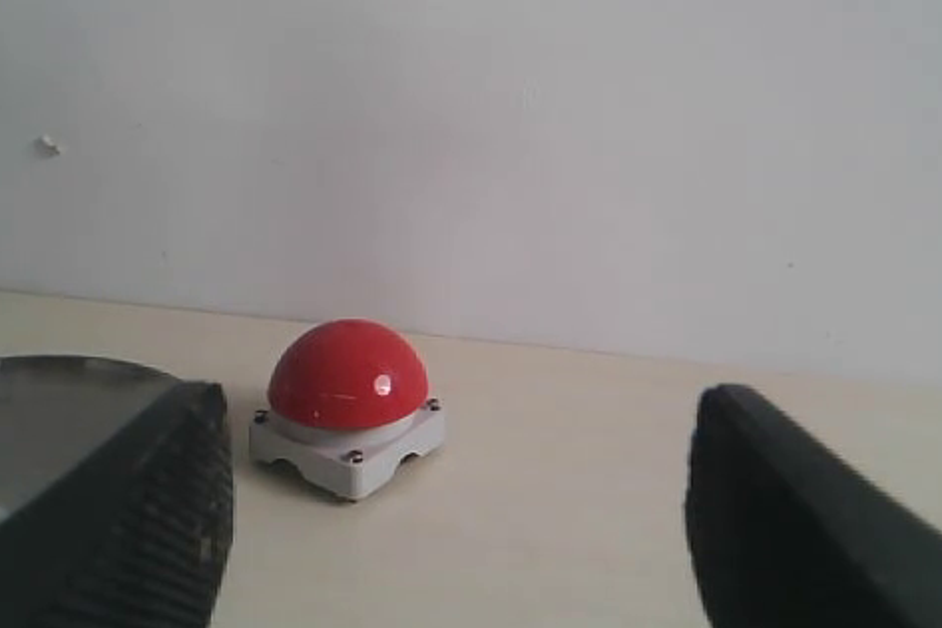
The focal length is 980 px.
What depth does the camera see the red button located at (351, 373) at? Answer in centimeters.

52.7

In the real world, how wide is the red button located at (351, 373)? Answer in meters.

0.084

